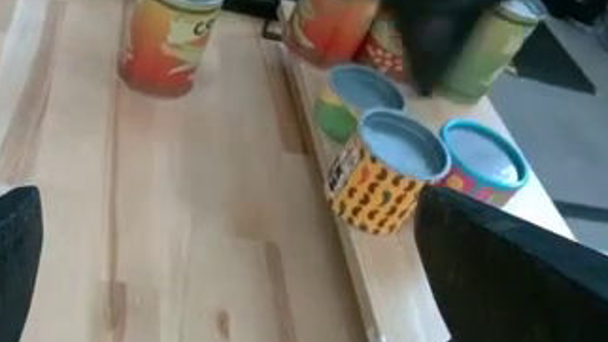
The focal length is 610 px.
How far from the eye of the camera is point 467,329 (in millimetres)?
100

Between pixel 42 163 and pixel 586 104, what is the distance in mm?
2726

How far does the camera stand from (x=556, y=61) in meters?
2.992

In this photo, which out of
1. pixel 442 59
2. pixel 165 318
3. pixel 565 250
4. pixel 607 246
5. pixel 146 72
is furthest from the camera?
pixel 607 246

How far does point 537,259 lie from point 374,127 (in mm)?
341

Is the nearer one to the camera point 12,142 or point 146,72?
point 12,142

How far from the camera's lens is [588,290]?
77 millimetres

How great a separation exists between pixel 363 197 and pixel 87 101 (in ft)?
0.739

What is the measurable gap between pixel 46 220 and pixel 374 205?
0.705ft

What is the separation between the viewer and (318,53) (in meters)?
0.538

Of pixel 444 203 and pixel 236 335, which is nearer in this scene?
pixel 444 203

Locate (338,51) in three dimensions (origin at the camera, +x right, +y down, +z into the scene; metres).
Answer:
(0.028, -0.103, 0.539)

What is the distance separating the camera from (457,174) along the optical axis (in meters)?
0.429

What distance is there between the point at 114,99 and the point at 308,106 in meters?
0.160

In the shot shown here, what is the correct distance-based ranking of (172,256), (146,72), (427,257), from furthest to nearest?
1. (146,72)
2. (172,256)
3. (427,257)

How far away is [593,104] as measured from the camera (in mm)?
2805

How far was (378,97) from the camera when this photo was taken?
49.0 cm

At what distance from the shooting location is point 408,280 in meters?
0.415

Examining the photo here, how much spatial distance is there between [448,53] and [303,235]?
18.4cm

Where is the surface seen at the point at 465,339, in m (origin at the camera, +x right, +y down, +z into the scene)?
(0.023, 0.025, 0.101)

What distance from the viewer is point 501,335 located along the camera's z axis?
9.2cm

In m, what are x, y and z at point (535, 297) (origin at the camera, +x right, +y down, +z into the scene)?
(0.028, 0.015, 0.085)

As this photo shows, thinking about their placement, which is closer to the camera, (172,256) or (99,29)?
(172,256)
